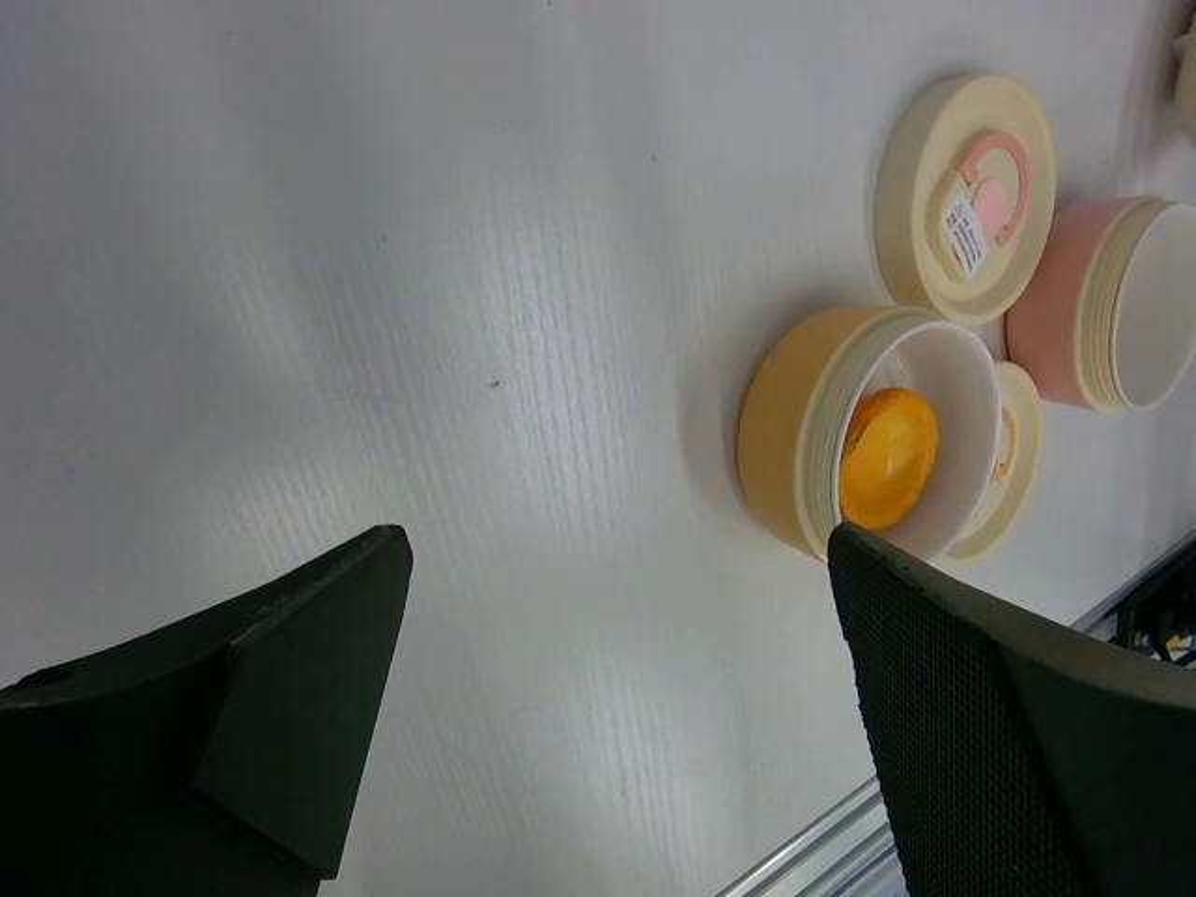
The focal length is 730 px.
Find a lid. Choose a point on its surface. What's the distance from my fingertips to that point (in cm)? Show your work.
Where the fingertips would meet: at (612, 543), depth ≈ 14.9 cm
Lid: at (1019, 453), depth ≈ 41.8 cm
Ahead = object depth − fingertip depth = 41.8 − 14.9 = 26.9 cm
Right of the fingertips ≈ 23.7 cm
Down from the fingertips ≈ -1.7 cm
Total distance = √(ahead² + right² + down²) = √(26.9² + 23.7² + (-1.7)²) = 35.9 cm
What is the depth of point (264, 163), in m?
0.199
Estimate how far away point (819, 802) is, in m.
0.415
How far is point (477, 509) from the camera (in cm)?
25.7
